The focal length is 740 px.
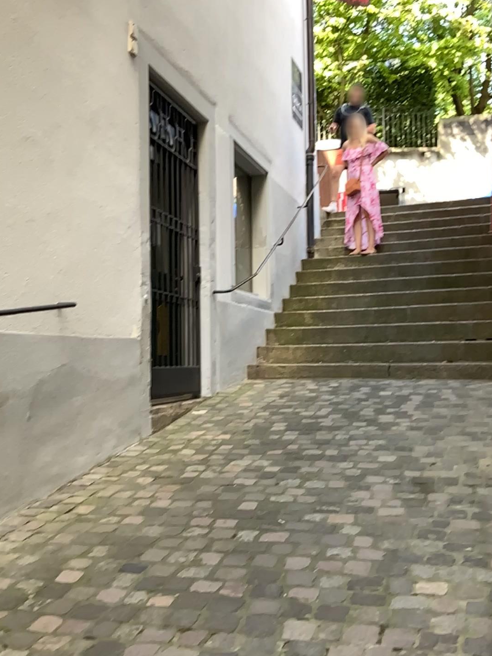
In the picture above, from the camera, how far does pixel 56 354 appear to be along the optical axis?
353 centimetres

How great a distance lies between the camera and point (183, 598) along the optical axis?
2227 millimetres

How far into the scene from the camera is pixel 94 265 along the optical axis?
12.8ft

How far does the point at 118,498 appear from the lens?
3.23 meters

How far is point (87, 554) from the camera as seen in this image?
2627mm

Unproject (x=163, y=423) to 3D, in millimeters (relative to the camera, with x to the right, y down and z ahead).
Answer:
(-542, 622, 4840)

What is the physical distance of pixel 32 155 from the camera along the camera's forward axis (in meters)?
3.35

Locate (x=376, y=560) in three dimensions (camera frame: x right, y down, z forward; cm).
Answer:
(42, 75, 240)

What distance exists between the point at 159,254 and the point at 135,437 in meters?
1.35

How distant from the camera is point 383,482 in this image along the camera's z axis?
10.5 ft

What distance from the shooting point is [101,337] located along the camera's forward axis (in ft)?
12.9

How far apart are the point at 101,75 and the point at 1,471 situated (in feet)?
7.16

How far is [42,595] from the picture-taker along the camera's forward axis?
2.32 meters

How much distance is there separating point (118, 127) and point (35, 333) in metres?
1.44

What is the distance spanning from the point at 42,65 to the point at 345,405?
109 inches

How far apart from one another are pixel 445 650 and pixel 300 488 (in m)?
1.38

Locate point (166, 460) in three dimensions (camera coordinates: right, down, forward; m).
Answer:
(-0.41, 0.68, 3.78)

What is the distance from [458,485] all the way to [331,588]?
1068 mm
